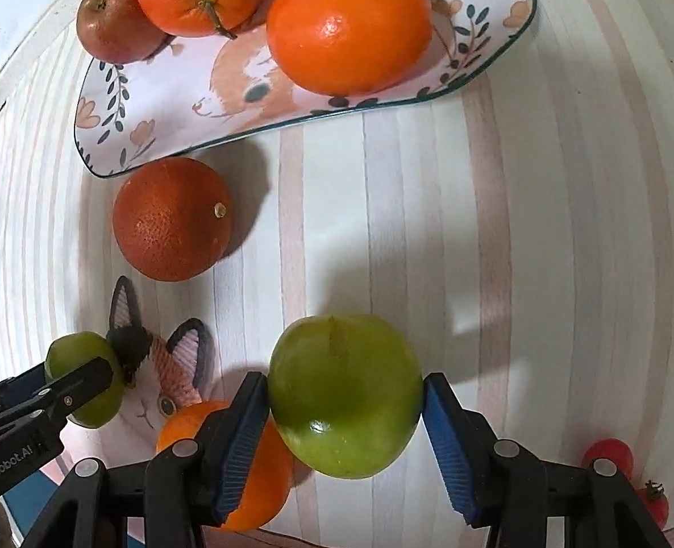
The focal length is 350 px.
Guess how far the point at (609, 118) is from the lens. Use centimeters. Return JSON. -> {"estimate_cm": 10.7}
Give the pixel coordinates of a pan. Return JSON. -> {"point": null}
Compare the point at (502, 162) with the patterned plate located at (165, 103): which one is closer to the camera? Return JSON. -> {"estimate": "point at (502, 162)"}
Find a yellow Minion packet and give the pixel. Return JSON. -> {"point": null}
